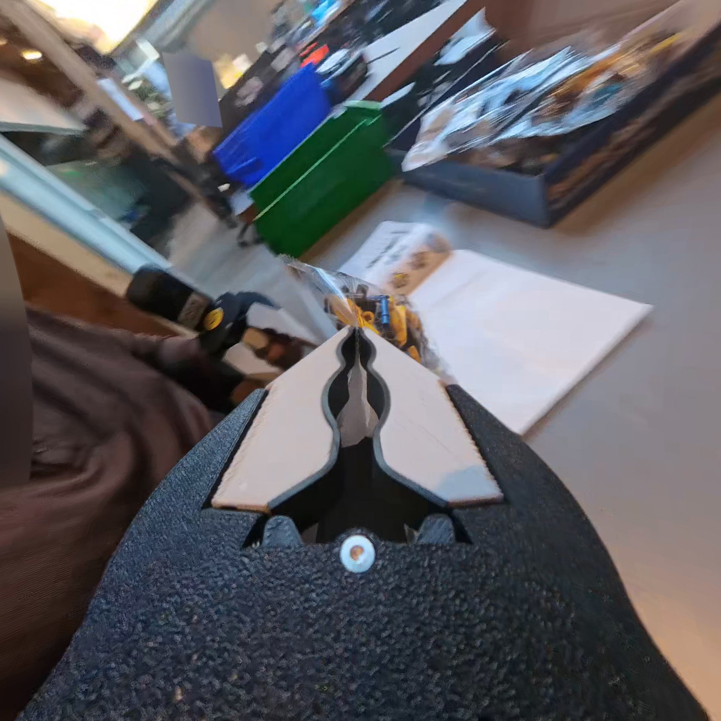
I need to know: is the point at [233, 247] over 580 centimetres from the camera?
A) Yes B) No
B)

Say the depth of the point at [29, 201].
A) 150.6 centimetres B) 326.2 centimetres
B)

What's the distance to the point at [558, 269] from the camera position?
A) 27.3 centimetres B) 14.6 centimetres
A)

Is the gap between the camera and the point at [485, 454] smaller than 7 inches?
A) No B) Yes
B)

